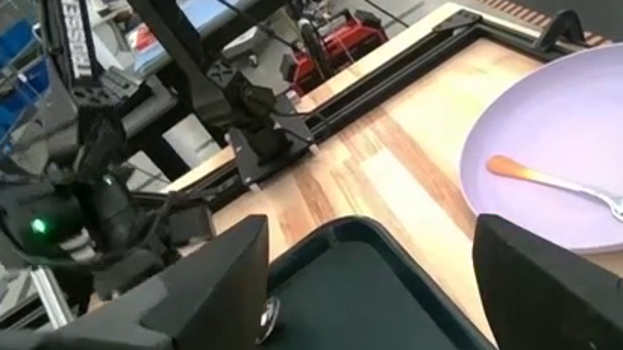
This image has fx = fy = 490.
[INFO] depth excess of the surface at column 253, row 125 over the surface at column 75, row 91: 225mm
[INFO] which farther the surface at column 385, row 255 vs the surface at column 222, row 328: the surface at column 385, row 255
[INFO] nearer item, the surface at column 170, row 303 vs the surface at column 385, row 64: the surface at column 170, row 303
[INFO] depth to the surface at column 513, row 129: 531mm
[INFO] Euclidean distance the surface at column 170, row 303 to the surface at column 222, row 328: 11mm
